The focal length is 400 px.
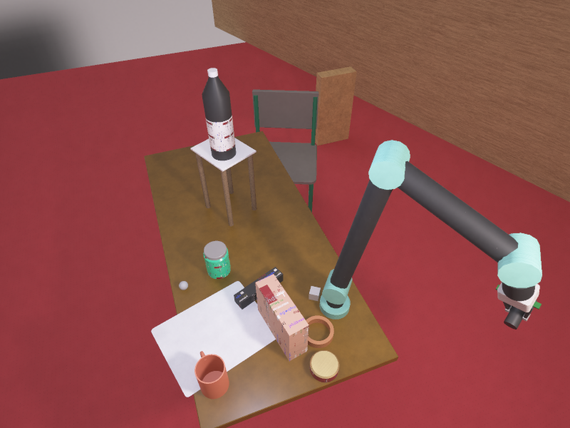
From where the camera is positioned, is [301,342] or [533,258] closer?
[533,258]

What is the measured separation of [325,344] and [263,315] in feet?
0.70

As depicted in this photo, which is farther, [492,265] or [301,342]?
[492,265]

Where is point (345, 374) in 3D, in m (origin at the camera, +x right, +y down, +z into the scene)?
(0.178, 0.467, 1.167)

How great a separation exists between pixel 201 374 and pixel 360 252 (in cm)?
56.5

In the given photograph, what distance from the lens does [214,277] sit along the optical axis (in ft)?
4.60

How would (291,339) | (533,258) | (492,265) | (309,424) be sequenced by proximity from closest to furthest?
(533,258)
(291,339)
(309,424)
(492,265)

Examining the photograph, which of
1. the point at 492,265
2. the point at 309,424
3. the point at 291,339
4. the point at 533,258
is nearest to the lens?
the point at 533,258

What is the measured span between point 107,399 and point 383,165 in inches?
75.40

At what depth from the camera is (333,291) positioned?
1202 millimetres

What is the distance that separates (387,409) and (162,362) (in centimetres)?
119.1

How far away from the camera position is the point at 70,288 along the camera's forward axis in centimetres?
249.0

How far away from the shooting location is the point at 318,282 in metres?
1.40

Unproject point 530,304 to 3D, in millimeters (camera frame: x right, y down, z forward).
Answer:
(549, 203, 894)

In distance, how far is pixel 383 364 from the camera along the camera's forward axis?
120.3cm

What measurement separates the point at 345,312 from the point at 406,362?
3.567 ft

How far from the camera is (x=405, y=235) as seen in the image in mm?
2792

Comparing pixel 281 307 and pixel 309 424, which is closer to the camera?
pixel 281 307

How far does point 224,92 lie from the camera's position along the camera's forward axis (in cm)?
125.3

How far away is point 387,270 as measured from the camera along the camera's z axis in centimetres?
257.4

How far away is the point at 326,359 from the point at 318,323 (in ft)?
0.47

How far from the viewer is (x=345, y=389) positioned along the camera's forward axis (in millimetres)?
2044

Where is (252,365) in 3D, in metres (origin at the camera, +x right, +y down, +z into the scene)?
(-0.096, 0.449, 1.187)
